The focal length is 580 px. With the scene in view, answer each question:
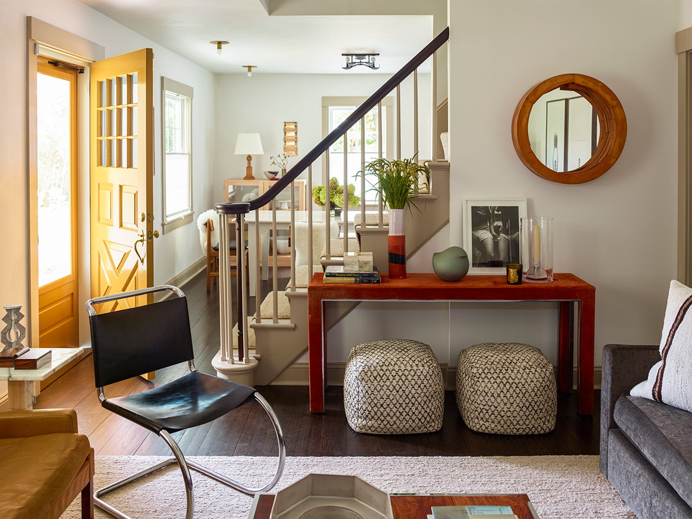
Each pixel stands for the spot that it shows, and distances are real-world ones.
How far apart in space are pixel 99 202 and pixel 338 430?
2337 mm

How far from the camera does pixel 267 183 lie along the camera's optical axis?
7.66 meters

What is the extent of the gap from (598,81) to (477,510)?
8.15 feet

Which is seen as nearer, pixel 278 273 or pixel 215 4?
pixel 215 4

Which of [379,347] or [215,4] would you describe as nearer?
[379,347]

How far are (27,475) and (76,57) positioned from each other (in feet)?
9.61

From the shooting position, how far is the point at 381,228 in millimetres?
3346

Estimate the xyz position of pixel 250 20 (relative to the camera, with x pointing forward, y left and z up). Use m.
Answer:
(4.68, 0.76, 1.91)

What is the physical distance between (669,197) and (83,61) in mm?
3706

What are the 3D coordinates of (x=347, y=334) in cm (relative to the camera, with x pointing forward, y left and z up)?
(339, -1, -43)

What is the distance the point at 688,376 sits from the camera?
1904 mm

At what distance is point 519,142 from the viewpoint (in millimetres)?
3166

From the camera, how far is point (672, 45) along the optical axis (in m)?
3.17

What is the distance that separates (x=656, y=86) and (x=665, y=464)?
2.25m

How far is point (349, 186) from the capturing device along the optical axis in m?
6.36

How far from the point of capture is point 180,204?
661cm

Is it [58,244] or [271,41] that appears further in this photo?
[271,41]

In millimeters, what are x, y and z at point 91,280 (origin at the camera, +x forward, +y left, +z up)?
(4078, 1780, -145)

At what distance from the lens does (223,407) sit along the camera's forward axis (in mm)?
2129

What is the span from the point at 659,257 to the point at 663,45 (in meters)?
1.16

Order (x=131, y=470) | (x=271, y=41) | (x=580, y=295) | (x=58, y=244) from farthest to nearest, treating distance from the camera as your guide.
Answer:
(x=271, y=41), (x=58, y=244), (x=580, y=295), (x=131, y=470)

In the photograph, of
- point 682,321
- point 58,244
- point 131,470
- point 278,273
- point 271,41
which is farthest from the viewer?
point 278,273

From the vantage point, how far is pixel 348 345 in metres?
3.40
